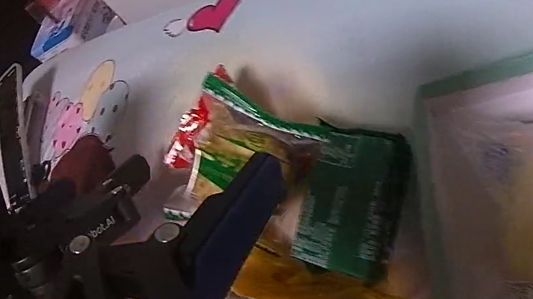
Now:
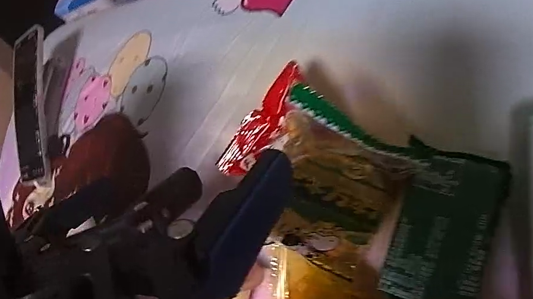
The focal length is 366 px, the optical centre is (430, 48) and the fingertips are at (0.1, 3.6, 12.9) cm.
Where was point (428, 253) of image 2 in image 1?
[331, 220]
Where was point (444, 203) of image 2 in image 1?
[344, 174]
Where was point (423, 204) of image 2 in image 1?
[325, 176]
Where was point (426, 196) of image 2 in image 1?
[328, 168]
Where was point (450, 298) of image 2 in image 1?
[352, 261]
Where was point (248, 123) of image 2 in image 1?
[186, 121]
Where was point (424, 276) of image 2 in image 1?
[329, 241]
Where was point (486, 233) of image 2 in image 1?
[380, 199]
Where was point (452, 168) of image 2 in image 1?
[350, 143]
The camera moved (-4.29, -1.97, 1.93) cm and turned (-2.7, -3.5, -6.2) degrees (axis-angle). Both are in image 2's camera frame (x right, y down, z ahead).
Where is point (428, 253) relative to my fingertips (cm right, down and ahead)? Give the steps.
In image 1: (331, 220)
Lens distortion: too large to triangulate
Depth by eye ≈ 13.8 cm
Right of the camera ≈ -0.1 cm
Down from the camera ≈ 8.7 cm
Offset = (right, down, depth) − fingertips = (-0.1, 8.7, 13.8) − (0.1, 3.6, 12.9) = (-0.2, 5.1, 0.9) cm
Would the fingertips close on that exact spot? no
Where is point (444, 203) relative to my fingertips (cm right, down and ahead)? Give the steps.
In image 1: (344, 174)
Lens distortion: too large to triangulate
Depth by eye ≈ 14.9 cm
Right of the camera ≈ 0.6 cm
Down from the camera ≈ 6.8 cm
Offset = (right, down, depth) − fingertips = (0.6, 6.8, 14.9) − (0.1, 3.6, 12.9) = (0.5, 3.2, 2.0) cm
Would the fingertips close on that exact spot? no
